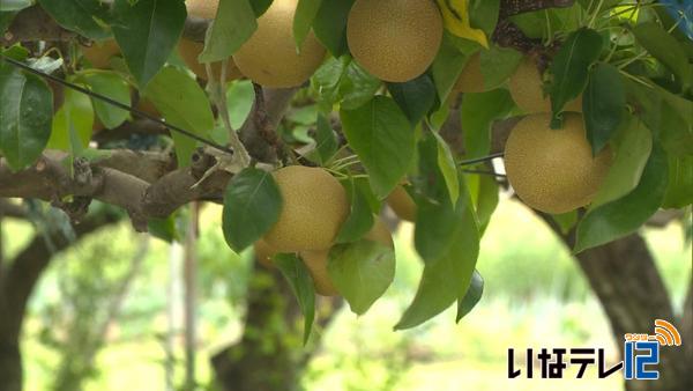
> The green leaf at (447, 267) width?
~6cm
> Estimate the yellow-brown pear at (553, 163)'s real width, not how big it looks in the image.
~9cm
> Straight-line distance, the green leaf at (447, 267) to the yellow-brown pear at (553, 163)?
~13cm
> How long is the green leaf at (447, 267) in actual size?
~12cm
